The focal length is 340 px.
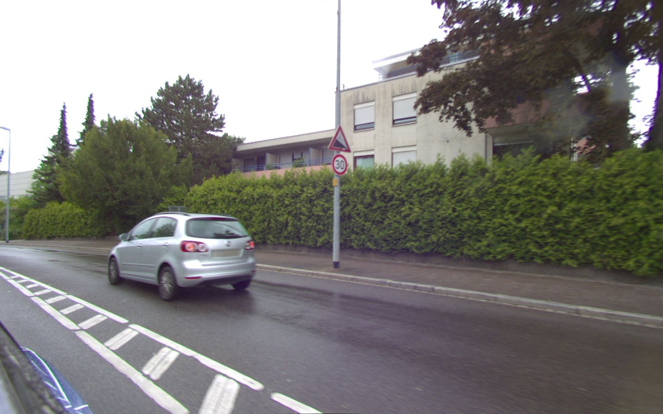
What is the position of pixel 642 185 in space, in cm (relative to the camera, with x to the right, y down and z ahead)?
(628, -39, 684)

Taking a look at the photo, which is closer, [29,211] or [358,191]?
[358,191]

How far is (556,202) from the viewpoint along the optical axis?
7.71m

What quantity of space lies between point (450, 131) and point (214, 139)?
20.7m

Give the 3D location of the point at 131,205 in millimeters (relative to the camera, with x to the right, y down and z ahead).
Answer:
(-12298, -53, 21743)

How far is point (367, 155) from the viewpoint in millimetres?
19822

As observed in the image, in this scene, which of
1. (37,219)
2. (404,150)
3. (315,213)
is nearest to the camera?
(315,213)

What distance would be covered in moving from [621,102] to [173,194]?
799 inches

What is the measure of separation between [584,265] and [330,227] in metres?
7.08

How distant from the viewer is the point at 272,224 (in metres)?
13.9

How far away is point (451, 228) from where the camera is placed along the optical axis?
934 centimetres

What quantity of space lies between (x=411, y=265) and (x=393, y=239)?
95 cm

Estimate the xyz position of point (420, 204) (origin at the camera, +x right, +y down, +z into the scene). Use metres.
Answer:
(2.66, -0.04, 9.80)

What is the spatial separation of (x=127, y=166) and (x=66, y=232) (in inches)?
608

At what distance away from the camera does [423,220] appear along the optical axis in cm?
966

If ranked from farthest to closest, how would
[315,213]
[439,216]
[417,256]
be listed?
[315,213] → [417,256] → [439,216]

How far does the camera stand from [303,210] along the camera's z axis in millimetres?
12580

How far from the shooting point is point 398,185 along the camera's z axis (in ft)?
33.3

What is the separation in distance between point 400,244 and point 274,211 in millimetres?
5695

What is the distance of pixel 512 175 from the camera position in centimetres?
834

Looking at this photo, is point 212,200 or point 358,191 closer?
point 358,191

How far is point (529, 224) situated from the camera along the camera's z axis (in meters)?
8.02

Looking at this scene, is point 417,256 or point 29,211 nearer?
point 417,256
